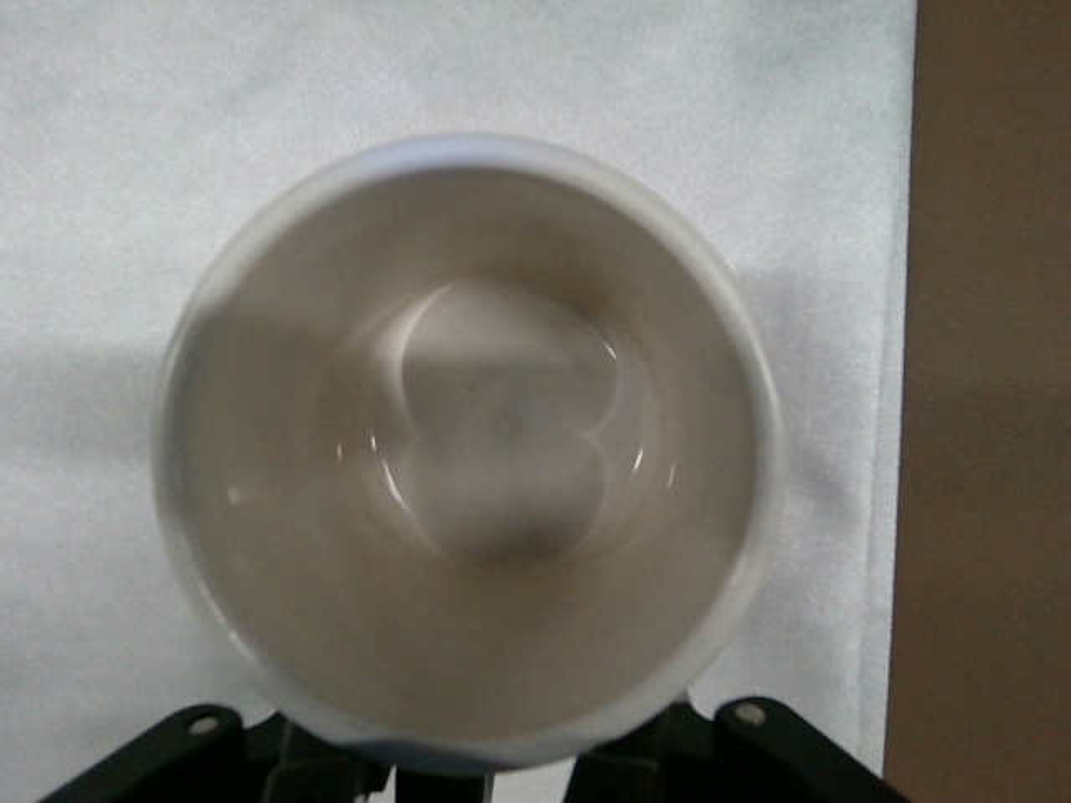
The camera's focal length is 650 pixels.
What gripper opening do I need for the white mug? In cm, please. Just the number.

9.6

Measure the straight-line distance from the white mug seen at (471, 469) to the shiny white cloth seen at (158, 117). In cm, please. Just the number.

13.3

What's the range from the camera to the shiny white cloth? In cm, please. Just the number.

18.1

